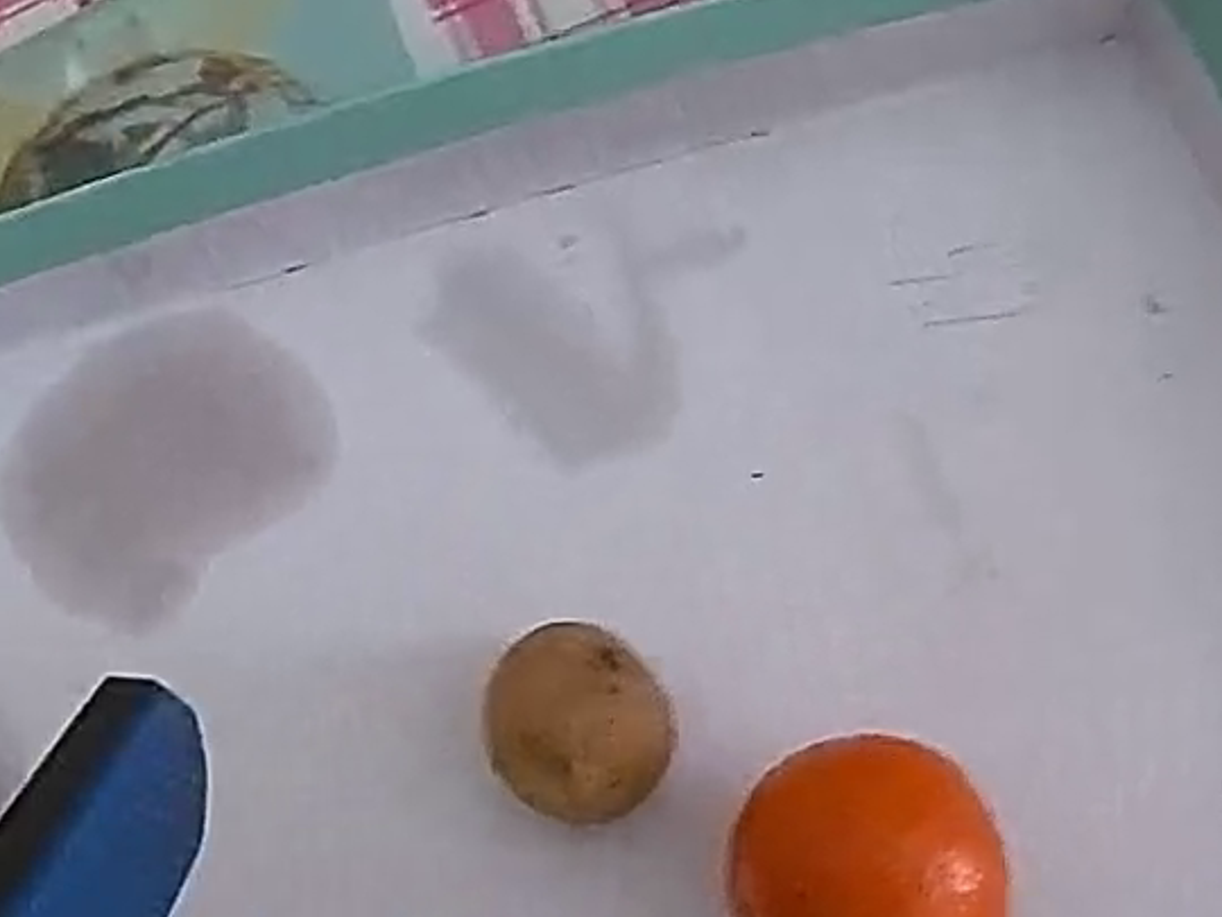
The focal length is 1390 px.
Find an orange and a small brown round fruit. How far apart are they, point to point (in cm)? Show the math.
Orange: at (858, 850), depth ≈ 14.5 cm
Small brown round fruit: at (582, 725), depth ≈ 16.5 cm
Offset in the image plane ≈ 3.3 cm
Depth offset = 16.5 - 14.5 = 2.0 cm
Distance = √(offset in the image plane² + depth offset²) = √(3.3² + 2.0²) = 3.9 cm
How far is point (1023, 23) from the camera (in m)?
0.218
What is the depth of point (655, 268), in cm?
21.5
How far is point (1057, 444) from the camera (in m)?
0.197
